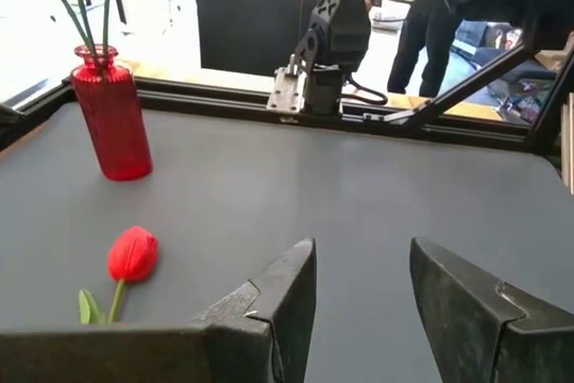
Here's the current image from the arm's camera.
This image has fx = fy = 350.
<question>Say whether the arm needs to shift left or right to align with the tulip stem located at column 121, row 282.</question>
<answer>left</answer>
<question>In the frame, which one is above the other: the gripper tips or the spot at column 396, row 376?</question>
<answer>the gripper tips</answer>
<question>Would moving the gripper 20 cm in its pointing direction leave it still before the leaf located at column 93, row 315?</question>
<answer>nope</answer>
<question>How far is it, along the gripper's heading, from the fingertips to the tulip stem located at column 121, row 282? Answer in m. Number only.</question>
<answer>0.128</answer>
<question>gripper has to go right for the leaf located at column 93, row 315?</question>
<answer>nope</answer>
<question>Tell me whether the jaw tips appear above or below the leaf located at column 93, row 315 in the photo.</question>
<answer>above</answer>
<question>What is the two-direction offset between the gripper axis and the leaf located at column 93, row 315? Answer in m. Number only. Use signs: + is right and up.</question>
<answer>(-0.184, -0.111)</answer>
